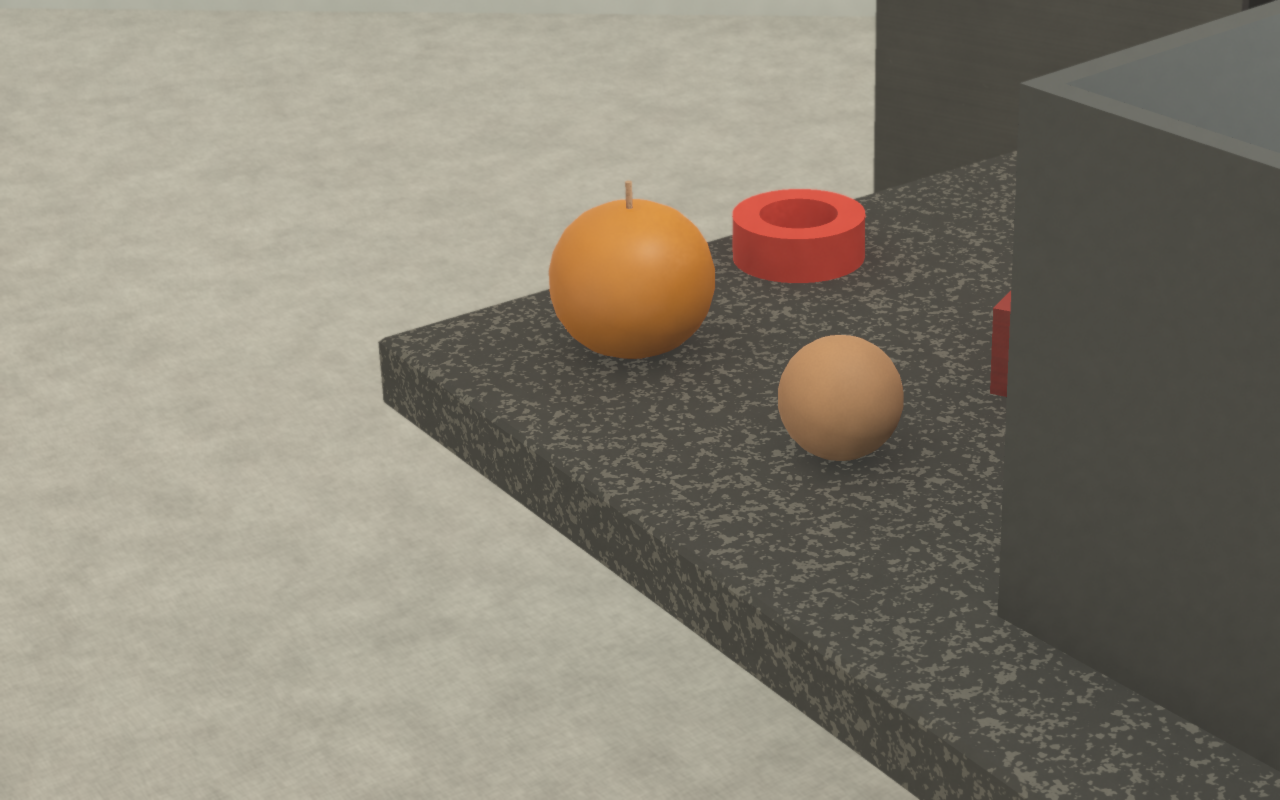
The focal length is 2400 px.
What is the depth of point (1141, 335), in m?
0.646
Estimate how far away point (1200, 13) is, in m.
1.887
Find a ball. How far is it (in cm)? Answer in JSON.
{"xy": [840, 397], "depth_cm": 79.6}
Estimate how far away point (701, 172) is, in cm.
343.4
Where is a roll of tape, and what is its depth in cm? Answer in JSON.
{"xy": [798, 235], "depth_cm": 95.2}
